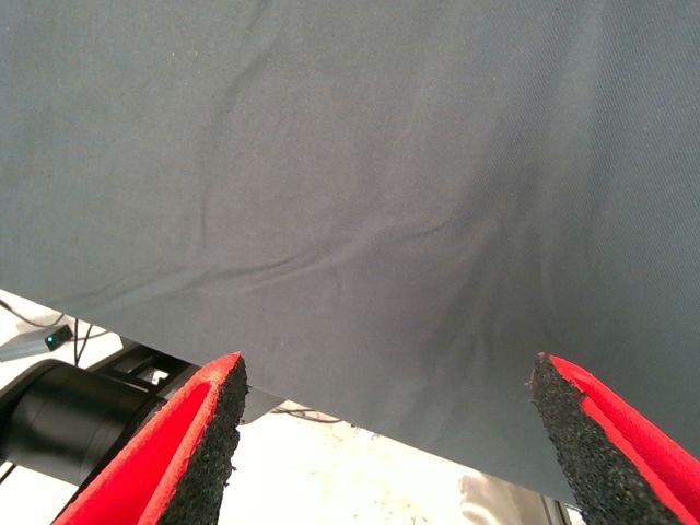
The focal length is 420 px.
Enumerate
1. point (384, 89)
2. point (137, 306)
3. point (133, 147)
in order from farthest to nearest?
point (137, 306) > point (133, 147) > point (384, 89)

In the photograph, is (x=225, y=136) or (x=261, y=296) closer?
(x=225, y=136)

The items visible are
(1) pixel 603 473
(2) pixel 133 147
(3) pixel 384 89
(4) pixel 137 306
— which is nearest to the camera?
(1) pixel 603 473

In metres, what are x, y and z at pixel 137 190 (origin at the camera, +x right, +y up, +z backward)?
(-0.113, 0.042, -0.219)

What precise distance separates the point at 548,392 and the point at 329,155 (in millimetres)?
146

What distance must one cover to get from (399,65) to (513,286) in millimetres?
118

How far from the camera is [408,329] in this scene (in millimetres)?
229

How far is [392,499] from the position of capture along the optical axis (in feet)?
5.193

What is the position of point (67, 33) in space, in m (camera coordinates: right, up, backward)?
(-0.133, 0.111, -0.194)

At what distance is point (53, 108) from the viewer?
0.208 metres

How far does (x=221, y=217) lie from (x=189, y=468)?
0.554ft

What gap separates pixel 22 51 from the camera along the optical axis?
200 mm

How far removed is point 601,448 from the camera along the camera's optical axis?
73 millimetres

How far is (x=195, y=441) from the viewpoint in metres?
0.071

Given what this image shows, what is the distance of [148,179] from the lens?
0.710ft

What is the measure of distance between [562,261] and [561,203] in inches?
1.14

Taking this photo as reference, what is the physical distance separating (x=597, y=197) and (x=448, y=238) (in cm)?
6.9

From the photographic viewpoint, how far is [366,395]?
24.8 cm

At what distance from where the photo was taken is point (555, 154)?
187mm

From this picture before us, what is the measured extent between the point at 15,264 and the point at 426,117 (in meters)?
0.248

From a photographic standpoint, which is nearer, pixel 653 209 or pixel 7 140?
pixel 653 209

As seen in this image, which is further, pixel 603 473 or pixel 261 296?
pixel 261 296

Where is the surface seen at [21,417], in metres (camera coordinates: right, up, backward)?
(-0.375, -0.166, -0.470)
